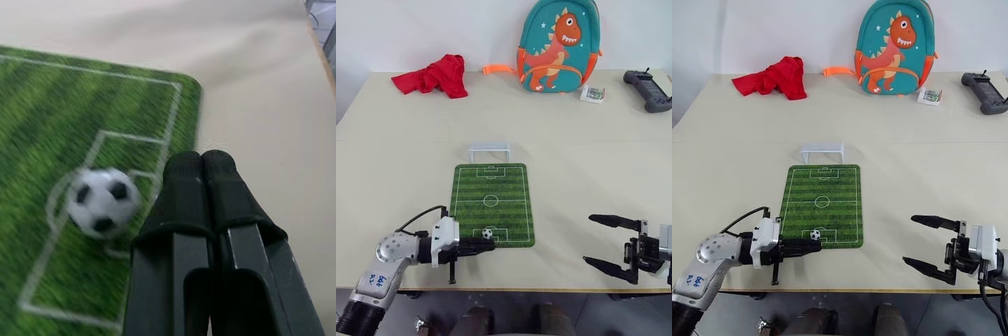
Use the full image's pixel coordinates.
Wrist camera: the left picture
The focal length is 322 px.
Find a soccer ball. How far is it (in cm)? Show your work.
Position in the image: (103, 201)
Edge pixels: (80, 229), (123, 172)
Span in the image = √((123 − 80)² + (229 − 172)²) = 71 px
Physical span ≈ 2.5 cm
Depth = focal length × physical span / span in the image = 322 × 2.5 / 71 = 11.3 cm
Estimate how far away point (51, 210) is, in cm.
11.8
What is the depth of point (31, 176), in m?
0.129
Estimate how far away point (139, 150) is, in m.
0.145
